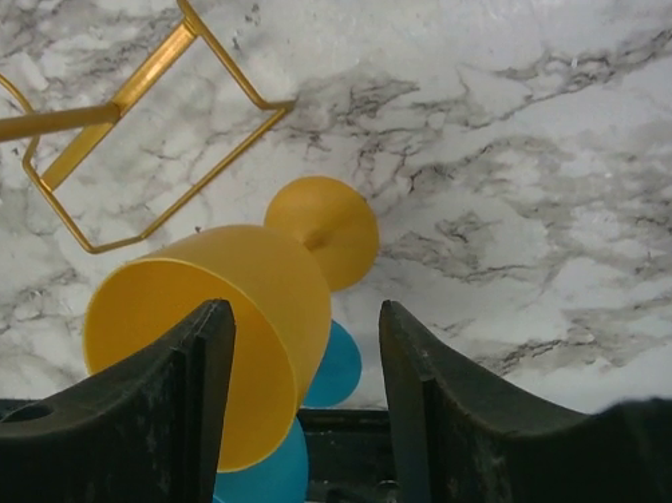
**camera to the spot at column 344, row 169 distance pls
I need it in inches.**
12.4 in

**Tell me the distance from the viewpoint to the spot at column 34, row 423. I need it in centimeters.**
6.3 cm

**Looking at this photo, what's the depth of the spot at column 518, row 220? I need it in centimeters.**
29.8 cm

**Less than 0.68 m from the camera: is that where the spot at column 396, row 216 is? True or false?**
true

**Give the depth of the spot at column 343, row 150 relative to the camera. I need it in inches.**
12.2 in

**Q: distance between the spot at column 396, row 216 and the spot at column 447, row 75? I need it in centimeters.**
8.4 cm

